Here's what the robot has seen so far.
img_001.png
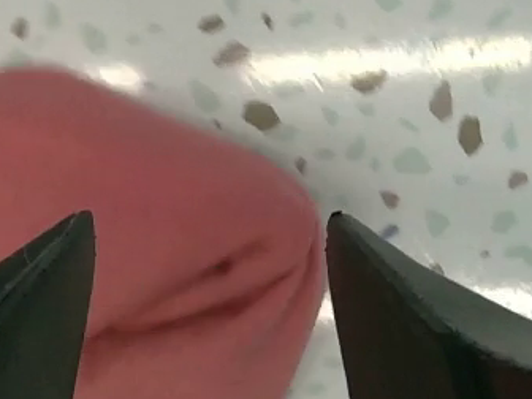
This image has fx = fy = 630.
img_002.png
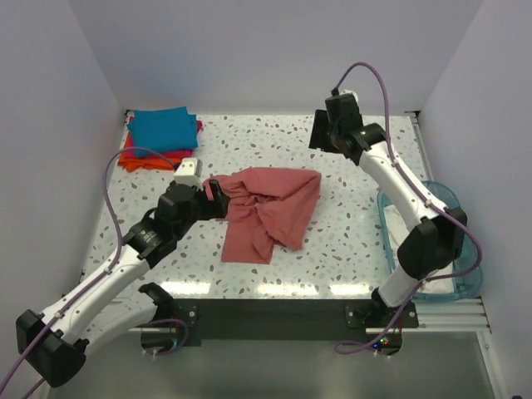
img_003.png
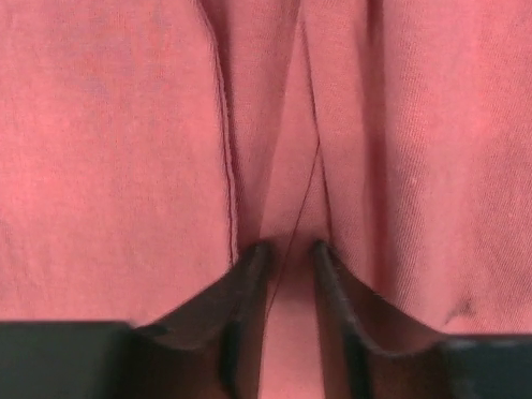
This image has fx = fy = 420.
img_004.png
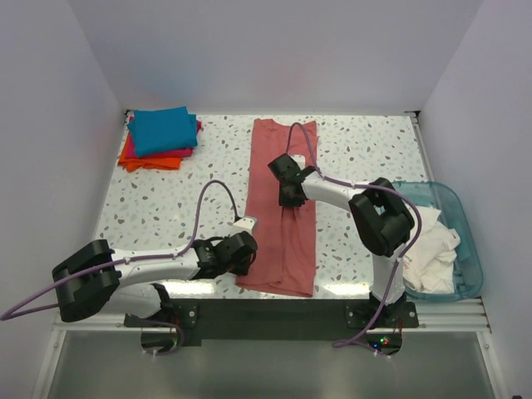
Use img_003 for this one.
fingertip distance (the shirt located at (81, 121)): 3.3 inches
